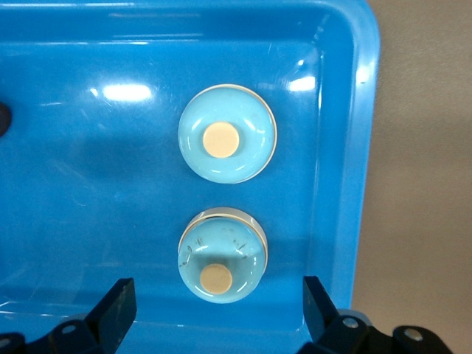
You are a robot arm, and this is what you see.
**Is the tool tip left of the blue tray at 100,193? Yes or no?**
no

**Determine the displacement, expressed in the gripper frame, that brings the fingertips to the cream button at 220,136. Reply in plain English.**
Estimate: 0.1 cm right, 8.3 cm up and 0.0 cm forward.

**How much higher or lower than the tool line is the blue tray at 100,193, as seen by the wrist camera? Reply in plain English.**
Estimate: 4.2 cm up.

